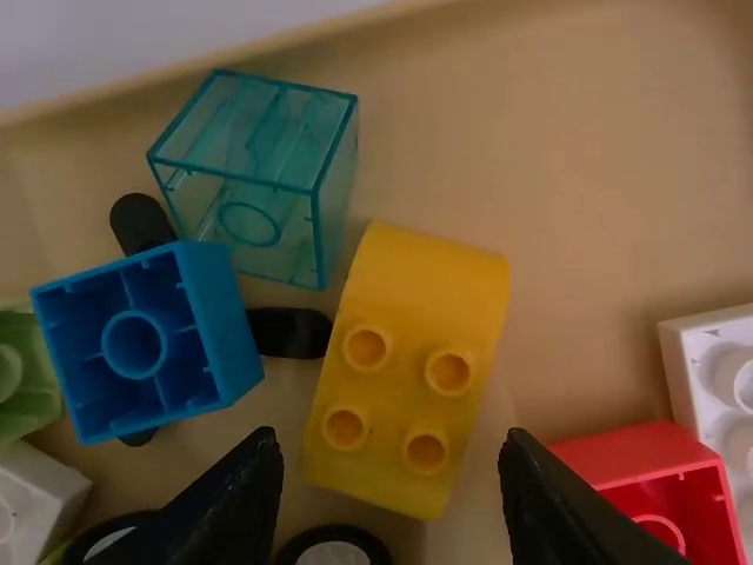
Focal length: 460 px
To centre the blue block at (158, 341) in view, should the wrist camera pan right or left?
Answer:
Left
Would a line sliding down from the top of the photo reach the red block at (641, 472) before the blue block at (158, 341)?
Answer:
No
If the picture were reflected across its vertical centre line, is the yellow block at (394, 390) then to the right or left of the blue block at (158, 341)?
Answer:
Left
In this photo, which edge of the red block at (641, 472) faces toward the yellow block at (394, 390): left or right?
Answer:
Left
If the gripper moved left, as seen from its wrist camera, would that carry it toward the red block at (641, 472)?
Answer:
No
